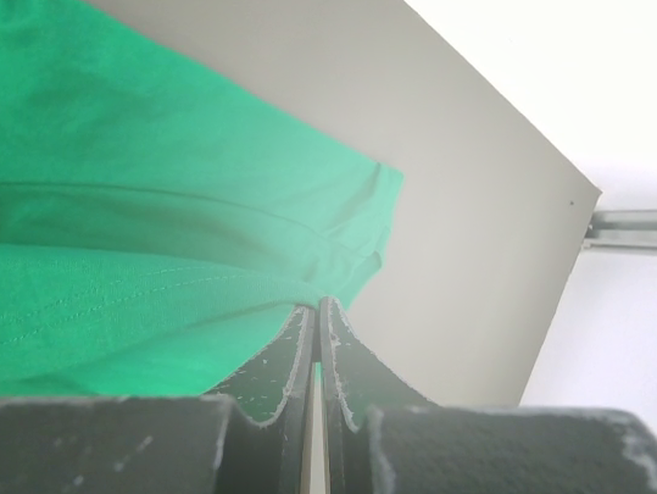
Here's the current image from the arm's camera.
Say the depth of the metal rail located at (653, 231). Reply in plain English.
From where the picture was taken, the metal rail located at (653, 231) is about 41.1 cm away.
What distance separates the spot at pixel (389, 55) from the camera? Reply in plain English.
The spot at pixel (389, 55) sits 31.1 cm from the camera.
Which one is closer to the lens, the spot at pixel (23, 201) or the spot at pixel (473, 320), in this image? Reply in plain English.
Looking at the spot at pixel (23, 201) and the spot at pixel (473, 320), what sits nearer the lens is the spot at pixel (23, 201).
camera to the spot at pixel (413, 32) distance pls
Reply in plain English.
Along the camera's viewing axis, the spot at pixel (413, 32) is 31.9 cm out.
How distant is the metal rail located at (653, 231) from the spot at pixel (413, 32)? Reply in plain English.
From the spot at pixel (413, 32) to the metal rail located at (653, 231) it is 27.7 cm.
